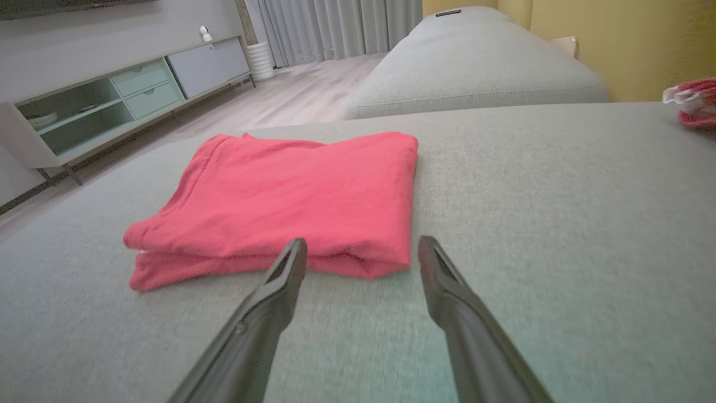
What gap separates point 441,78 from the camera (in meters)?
0.61

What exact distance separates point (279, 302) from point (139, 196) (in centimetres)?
36.2

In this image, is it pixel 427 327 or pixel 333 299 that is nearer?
pixel 427 327

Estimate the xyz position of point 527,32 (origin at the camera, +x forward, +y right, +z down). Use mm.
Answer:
(909, 574, -652)

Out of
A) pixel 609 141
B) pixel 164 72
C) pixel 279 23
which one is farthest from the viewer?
pixel 279 23

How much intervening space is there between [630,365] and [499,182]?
140 mm

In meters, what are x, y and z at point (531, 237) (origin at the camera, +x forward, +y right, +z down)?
(0.173, 0.110, 0.008)

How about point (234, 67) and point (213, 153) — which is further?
point (234, 67)

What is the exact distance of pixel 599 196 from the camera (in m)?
0.19

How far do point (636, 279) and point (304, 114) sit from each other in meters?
1.94

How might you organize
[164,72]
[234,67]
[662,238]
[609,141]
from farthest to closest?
1. [234,67]
2. [164,72]
3. [609,141]
4. [662,238]

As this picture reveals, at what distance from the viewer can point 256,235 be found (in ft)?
0.60

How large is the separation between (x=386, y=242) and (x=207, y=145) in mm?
219

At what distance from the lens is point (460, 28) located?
3.441 ft

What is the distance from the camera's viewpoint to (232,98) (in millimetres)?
2705

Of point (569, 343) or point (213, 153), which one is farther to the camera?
point (213, 153)

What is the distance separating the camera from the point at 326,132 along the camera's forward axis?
0.38m

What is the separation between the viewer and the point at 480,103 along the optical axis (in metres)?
0.55

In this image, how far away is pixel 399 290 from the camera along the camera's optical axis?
0.17 meters

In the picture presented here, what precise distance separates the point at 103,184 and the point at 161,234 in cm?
34.3

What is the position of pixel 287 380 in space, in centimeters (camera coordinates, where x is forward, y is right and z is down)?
(14.5, -3.8, 8.3)

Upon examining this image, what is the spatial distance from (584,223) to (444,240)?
0.09m

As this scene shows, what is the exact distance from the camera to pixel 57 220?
1.141ft
